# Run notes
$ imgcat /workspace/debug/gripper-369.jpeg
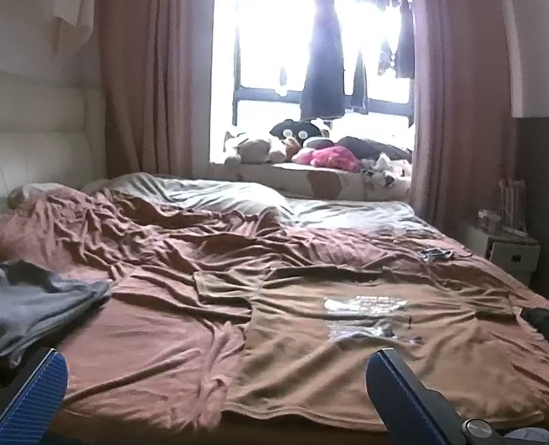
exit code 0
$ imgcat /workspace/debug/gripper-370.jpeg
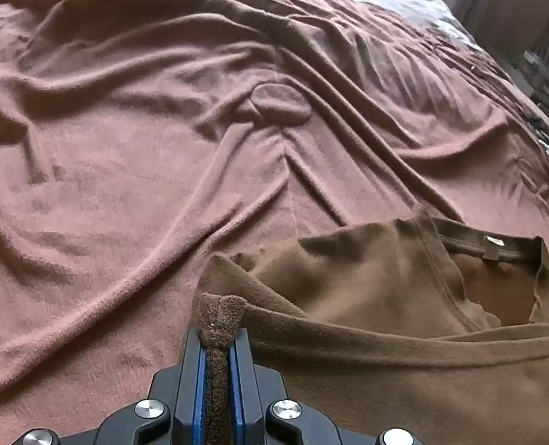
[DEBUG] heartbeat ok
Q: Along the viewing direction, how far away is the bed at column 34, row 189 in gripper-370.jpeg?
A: ~0.6 ft
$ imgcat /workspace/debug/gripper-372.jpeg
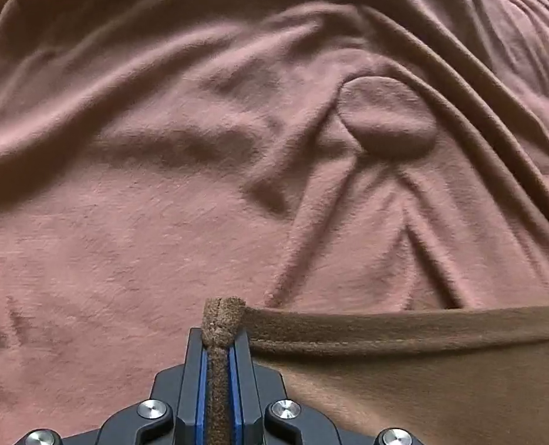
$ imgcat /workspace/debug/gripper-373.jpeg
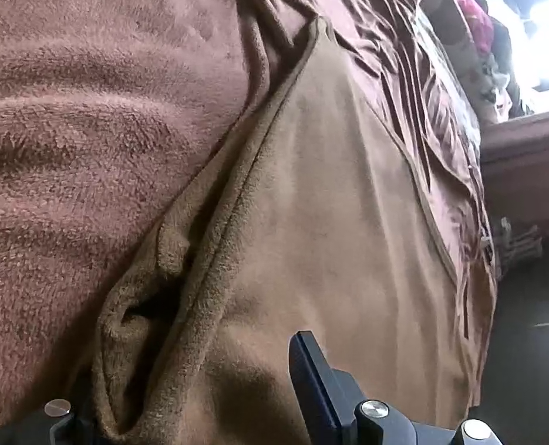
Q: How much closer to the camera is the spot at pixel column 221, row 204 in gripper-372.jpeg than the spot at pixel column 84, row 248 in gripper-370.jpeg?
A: 0.1 ft
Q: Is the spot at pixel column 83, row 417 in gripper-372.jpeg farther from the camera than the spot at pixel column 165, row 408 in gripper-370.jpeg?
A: Yes
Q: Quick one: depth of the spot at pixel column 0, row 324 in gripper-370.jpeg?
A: ~0.4 ft
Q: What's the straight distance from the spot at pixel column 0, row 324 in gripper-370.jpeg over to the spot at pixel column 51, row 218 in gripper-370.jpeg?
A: ~0.2 ft
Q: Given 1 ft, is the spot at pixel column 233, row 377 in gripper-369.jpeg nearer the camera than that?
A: No
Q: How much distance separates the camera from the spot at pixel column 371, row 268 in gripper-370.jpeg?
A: ~0.7 ft
